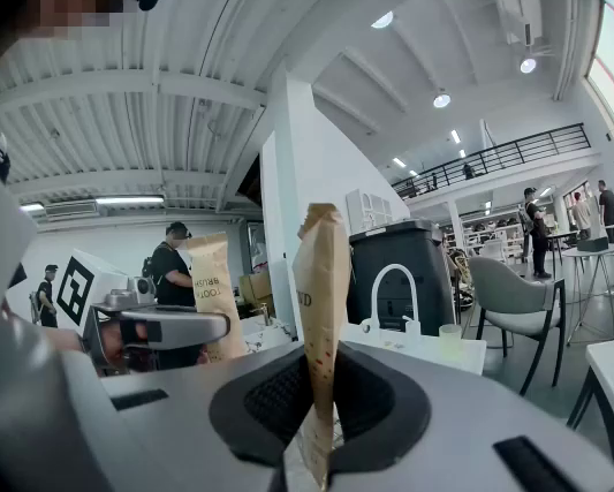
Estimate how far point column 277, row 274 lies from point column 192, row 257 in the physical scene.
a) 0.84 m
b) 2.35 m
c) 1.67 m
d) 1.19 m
c) 1.67 m
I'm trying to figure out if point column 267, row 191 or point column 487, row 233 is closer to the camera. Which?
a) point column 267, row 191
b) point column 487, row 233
a) point column 267, row 191
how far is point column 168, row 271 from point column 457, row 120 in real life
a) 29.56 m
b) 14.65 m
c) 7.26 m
c) 7.26 m
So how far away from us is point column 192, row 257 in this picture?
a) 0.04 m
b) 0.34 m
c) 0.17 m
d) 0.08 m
c) 0.17 m
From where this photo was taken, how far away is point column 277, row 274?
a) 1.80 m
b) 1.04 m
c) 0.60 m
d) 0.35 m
a) 1.80 m
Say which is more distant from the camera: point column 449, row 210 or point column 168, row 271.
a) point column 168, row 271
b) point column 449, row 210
b) point column 449, row 210
